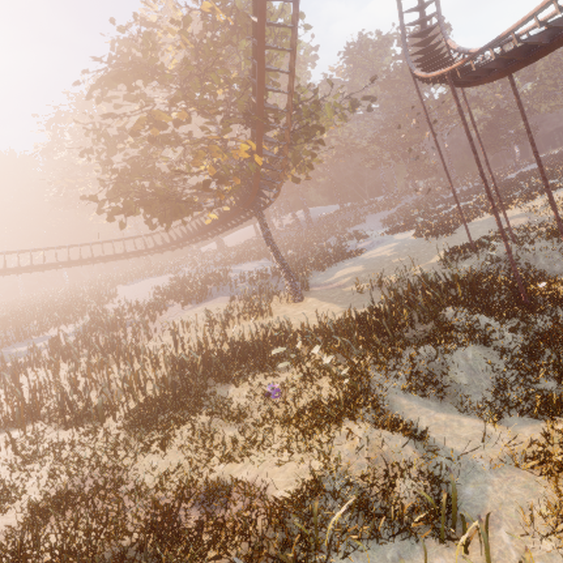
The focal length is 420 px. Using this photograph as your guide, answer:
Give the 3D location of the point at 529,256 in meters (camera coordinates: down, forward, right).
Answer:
(-1.30, 20.47, 12.53)

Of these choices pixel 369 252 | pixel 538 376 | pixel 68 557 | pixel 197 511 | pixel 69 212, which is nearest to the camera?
pixel 68 557

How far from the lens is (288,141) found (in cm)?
2018

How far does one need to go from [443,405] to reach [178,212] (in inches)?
635

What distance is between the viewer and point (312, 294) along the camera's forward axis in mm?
27997

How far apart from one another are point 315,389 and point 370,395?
2940 mm

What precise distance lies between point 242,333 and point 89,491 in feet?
35.2

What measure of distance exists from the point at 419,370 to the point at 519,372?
2781mm

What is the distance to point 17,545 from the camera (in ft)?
30.3

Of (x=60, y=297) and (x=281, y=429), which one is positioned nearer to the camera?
(x=281, y=429)

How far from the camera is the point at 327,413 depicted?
12427mm

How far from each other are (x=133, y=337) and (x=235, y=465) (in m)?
14.0

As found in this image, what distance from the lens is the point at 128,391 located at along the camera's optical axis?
1666cm

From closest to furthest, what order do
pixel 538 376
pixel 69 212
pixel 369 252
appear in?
pixel 538 376, pixel 369 252, pixel 69 212

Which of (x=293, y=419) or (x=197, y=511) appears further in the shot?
(x=293, y=419)

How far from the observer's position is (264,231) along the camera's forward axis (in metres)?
26.3

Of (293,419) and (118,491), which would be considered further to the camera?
(293,419)

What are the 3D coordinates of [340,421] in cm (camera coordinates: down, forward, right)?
(347, 1092, 152)

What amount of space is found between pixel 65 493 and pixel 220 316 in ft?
48.9

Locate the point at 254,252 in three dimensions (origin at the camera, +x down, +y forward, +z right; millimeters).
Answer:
(-3853, 53039, -3369)

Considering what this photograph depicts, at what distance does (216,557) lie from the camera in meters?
8.06

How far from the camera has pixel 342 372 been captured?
40.4 ft

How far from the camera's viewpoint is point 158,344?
2324 cm
